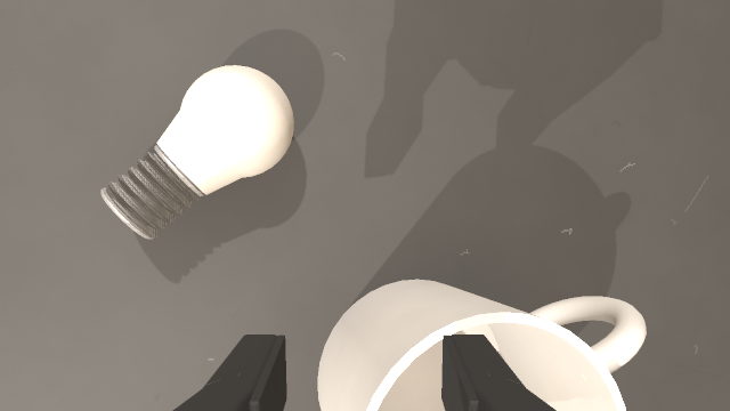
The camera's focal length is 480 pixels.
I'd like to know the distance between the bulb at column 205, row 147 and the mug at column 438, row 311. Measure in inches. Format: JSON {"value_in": 3.8}
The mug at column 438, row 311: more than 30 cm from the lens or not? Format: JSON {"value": false}
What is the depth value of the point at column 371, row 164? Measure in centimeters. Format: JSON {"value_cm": 21.7}
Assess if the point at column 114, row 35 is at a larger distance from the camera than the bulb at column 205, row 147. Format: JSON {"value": true}
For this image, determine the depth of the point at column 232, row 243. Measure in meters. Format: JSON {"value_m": 0.203}
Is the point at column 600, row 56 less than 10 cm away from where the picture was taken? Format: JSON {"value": false}
